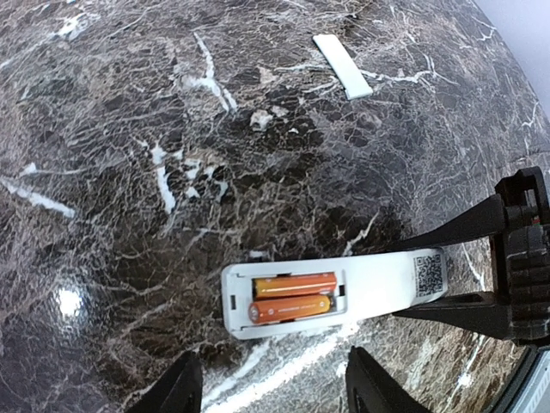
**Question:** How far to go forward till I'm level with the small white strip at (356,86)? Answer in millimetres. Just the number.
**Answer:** 166

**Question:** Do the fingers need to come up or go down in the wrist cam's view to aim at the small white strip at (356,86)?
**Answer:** up

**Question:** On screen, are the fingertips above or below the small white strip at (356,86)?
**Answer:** below

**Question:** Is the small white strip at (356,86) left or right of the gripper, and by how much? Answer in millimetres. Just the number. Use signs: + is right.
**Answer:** 65

